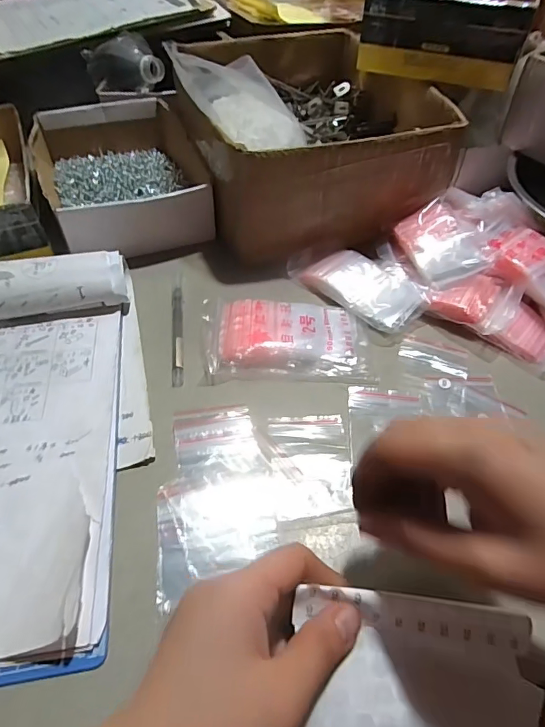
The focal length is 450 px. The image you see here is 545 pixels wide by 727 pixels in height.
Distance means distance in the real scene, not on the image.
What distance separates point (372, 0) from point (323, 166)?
0.231 m

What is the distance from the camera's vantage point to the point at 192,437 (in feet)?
1.139

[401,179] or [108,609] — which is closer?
[108,609]

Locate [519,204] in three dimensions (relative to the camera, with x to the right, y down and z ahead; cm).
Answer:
(25.2, -16.2, 46.4)

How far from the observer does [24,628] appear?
0.260 m

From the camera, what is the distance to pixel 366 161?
17.07 inches

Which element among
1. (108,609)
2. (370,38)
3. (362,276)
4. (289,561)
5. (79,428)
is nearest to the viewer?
(289,561)

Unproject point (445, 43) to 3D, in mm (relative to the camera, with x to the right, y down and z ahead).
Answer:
(188, -348, 493)

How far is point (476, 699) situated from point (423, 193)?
44.0 centimetres

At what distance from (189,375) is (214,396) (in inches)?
1.22

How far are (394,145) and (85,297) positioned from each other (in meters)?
0.321

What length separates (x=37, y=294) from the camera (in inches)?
15.65

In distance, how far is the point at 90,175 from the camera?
0.564 meters

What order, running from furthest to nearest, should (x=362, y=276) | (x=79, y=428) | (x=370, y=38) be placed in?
(x=370, y=38)
(x=362, y=276)
(x=79, y=428)

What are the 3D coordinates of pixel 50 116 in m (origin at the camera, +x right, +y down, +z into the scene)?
(-0.281, -0.312, 0.573)

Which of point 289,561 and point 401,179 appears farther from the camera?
point 401,179

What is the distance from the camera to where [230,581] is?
0.217 metres

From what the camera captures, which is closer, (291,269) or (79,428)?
(79,428)

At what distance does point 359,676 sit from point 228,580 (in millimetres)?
85

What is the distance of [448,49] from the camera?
0.496 metres

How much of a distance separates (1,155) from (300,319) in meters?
0.472

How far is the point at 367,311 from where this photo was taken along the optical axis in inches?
16.92

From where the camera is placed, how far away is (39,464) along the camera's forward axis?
328 millimetres
